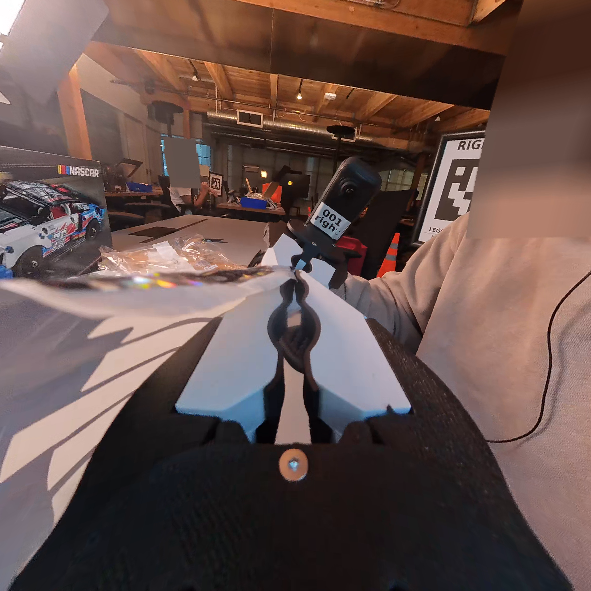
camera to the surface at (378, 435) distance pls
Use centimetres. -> I'd say 5.9 cm.
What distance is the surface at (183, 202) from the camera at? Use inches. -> It's 115.9 in away.
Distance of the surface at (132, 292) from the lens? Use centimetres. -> Looks like 8.1 cm.
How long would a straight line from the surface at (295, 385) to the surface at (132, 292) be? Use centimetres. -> Just about 29.5 cm.
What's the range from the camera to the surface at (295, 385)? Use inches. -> Looks like 13.5 in.
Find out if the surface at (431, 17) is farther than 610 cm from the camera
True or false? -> False
